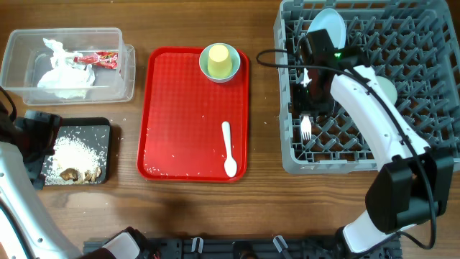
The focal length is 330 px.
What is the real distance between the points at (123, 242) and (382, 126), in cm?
50.9
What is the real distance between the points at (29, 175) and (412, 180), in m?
0.628
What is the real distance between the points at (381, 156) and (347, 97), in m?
0.114
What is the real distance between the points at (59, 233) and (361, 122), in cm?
45.2
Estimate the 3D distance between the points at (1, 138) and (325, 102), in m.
0.567
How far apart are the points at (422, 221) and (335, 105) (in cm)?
32.0
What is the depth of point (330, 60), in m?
0.553
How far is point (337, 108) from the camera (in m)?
0.727
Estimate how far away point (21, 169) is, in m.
0.428
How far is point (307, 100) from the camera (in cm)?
70.8
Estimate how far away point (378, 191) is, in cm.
46.2
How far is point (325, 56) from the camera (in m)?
0.560
